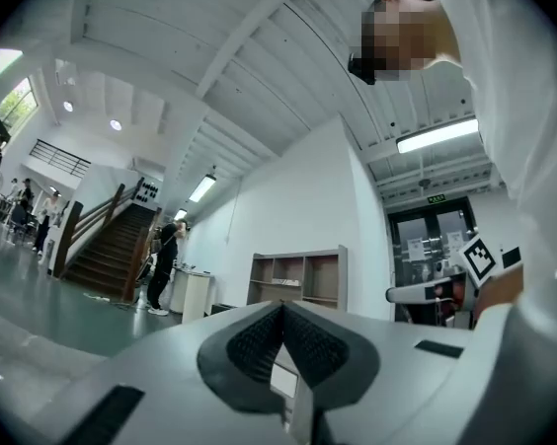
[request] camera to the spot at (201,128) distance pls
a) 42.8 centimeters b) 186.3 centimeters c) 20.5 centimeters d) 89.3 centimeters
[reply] b) 186.3 centimeters
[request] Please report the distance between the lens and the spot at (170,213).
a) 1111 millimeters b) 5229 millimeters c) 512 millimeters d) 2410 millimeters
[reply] b) 5229 millimeters
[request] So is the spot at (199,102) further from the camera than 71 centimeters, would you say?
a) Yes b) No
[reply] a) Yes
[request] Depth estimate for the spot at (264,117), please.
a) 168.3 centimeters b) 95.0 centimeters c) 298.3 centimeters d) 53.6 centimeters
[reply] a) 168.3 centimeters
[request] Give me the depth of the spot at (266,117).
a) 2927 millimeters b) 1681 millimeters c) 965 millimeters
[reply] b) 1681 millimeters
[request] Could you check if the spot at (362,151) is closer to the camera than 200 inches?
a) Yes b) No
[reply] a) Yes
